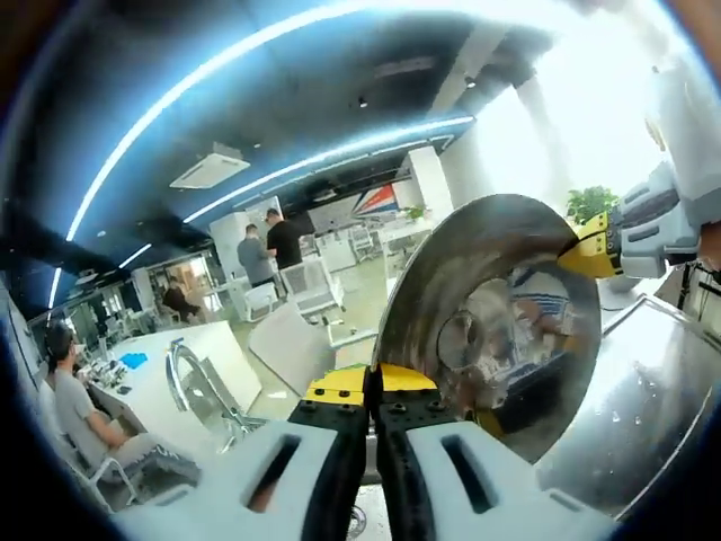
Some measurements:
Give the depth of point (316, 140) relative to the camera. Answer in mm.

3646 millimetres

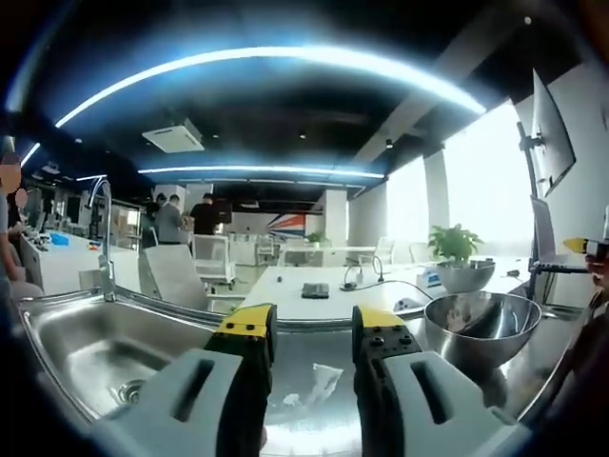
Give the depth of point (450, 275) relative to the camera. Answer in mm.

588 millimetres

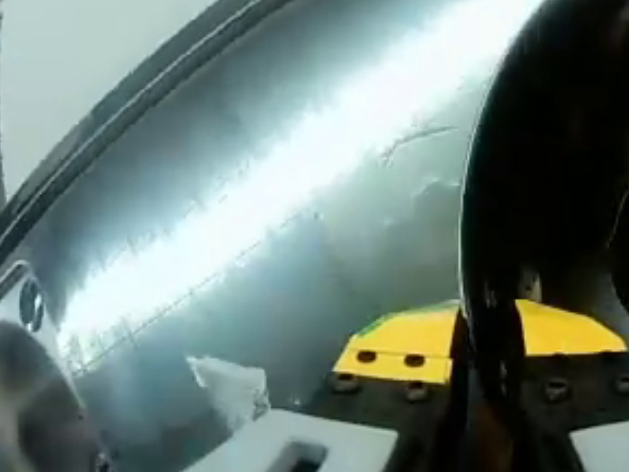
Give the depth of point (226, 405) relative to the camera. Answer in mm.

227 millimetres

